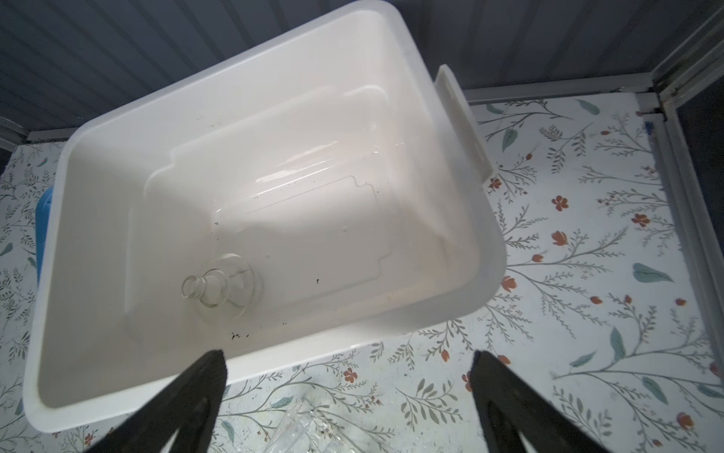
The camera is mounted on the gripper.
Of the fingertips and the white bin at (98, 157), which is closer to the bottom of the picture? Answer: The fingertips
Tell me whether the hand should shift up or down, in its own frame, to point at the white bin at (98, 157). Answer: Up
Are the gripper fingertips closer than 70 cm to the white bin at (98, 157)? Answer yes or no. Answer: Yes
